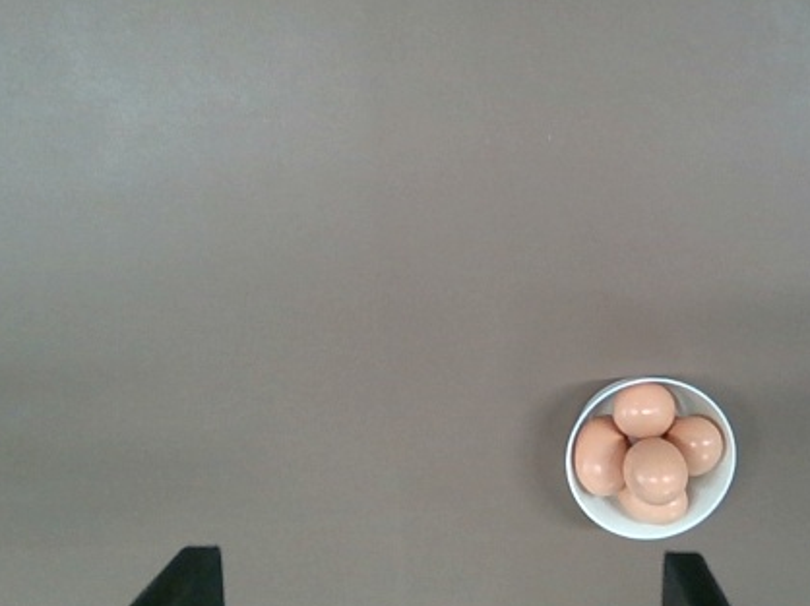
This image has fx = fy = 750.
How far left/right must the TCP travel to sit in line with the egg at (642,409)?
Answer: right: 111 mm
Tell me the along-axis distance from the gripper's tips to the egg at (642,409).
Answer: 339 mm
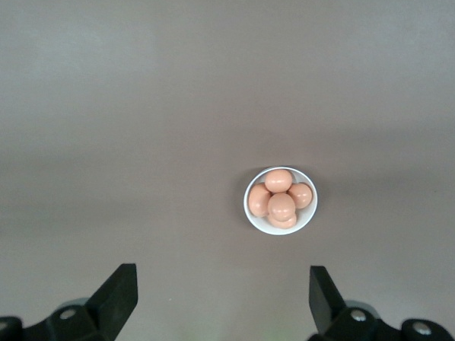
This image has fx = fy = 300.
How far left/right must the TCP travel to sit in line with the egg at (300,192)?
Answer: right: 101 mm
Tell me the along-axis distance from the gripper's tips to the egg at (300,192).
Answer: 305 mm
